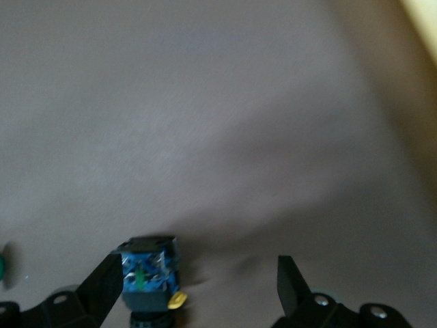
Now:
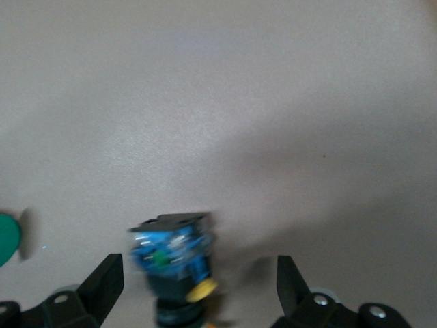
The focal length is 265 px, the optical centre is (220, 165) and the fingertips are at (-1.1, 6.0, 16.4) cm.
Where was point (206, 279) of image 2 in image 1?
[178, 291]
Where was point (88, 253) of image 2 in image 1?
[71, 275]
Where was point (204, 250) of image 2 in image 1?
[175, 266]
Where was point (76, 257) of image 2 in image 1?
[59, 280]
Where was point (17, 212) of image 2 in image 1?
[0, 246]
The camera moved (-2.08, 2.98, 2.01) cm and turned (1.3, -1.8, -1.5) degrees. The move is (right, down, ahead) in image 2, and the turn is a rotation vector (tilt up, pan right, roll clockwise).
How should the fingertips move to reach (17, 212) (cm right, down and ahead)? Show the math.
Same point in image 1: (0, 246)
Lens distortion: small
With the camera's turn undone = (0, 246) rotated by (-1.3, 1.8, 1.5) degrees = (10, 245)
Disparity in y = 245 - 212 = 33 px
Pixels from centre = 245 - 165 = 80 px
Depth = (focal length · move down - pixels from centre · move ahead) / disparity = (265 · 2.98 - 80 · 2.01) / 33 = (789.7 - 160.8) / 33 = 628.9 / 33 = 19.1 cm
Right of the camera ≈ -14.8 cm
Down from the camera ≈ 3.4 cm
From the fingertips = (right, down, depth) - fingertips = (-14.8, 3.4, 19.1) - (-1.1, 6.0, 16.4) = (-13.7, -2.6, 2.7) cm
Between the fingers? no
